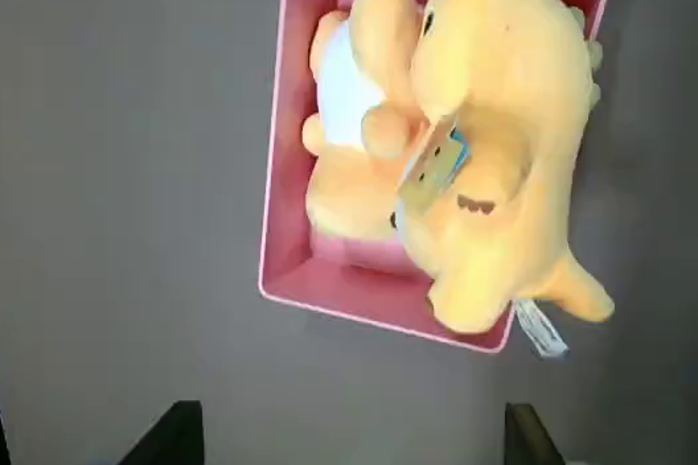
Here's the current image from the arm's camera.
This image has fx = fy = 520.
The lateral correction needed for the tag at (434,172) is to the right.
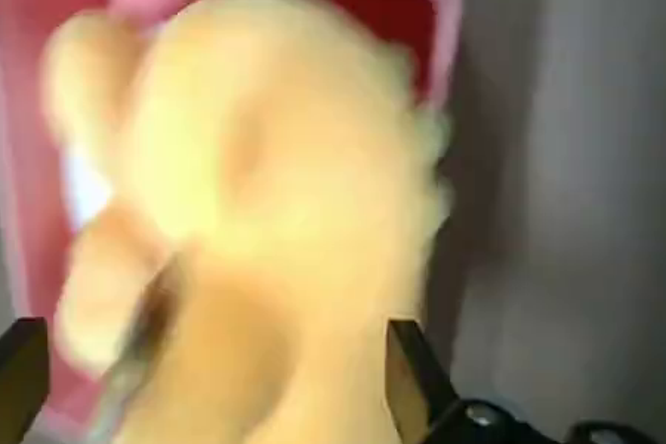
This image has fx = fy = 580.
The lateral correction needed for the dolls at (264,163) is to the right.
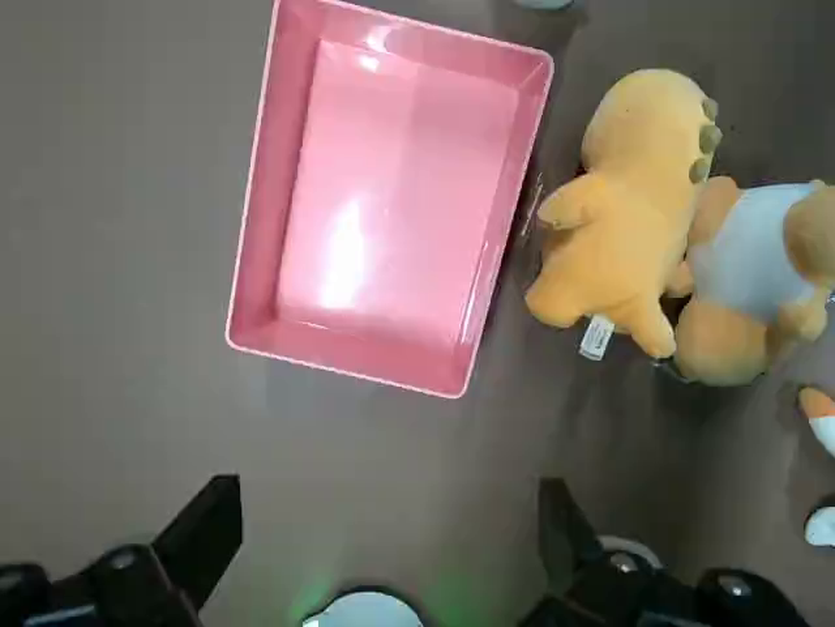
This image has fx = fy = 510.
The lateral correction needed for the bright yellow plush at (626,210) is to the right.
